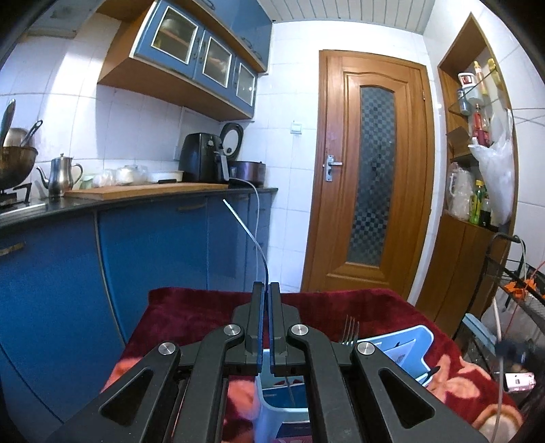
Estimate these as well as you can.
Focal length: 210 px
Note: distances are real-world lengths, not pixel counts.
[INFO] the spot at (251,179) distance from the spot at (237,269): 57.5 centimetres
[INFO] the spot at (193,270) distance from the spot at (292,69): 156.7 centimetres
[INFO] the spot at (145,192) distance from the spot at (149,338): 39.1 centimetres
[INFO] the spot at (193,270) vs the spot at (292,69) nearer camera: The spot at (193,270)
[INFO] the spot at (149,338) distance from viewpoint: 26.3 centimetres
[INFO] more distant: the spot at (145,192) or the spot at (397,161): The spot at (397,161)
